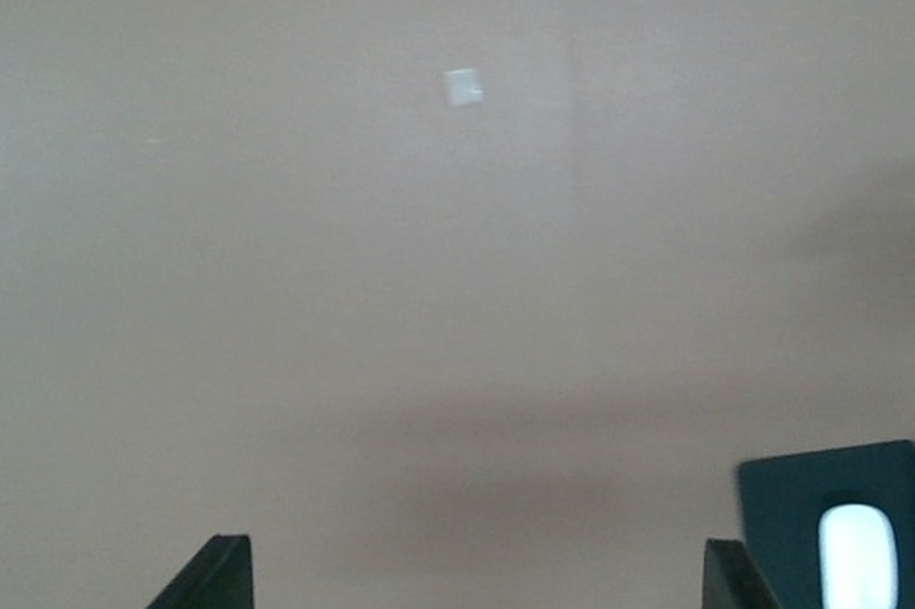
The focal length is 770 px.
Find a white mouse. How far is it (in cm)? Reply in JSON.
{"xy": [858, 535], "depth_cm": 67.1}
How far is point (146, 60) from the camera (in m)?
0.669
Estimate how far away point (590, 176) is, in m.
0.664
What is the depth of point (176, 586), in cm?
12.8
